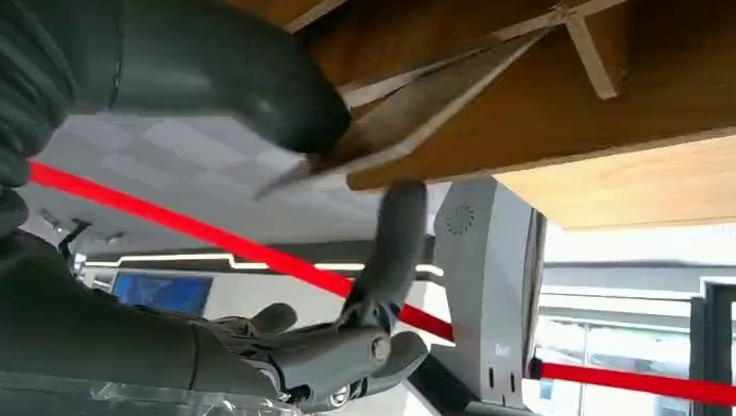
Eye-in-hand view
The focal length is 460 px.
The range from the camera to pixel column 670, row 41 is 4.5 in.
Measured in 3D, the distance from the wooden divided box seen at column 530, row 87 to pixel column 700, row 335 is 143.4 in.
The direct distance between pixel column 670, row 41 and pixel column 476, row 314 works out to 45.5 in.
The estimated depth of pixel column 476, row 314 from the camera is 47.4 in.
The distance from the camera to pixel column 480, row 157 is 5.5 in.
